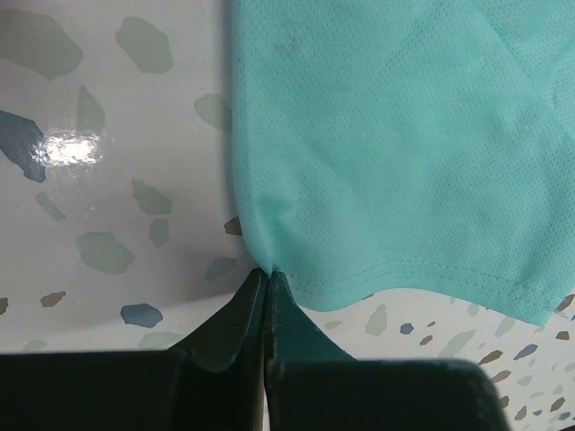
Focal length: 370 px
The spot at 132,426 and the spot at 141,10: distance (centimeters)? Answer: about 10.1 centimetres
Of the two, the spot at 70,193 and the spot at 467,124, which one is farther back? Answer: the spot at 467,124
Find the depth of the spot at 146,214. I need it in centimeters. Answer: about 12.4 centimetres
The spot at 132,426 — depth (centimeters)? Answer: about 2.9 centimetres
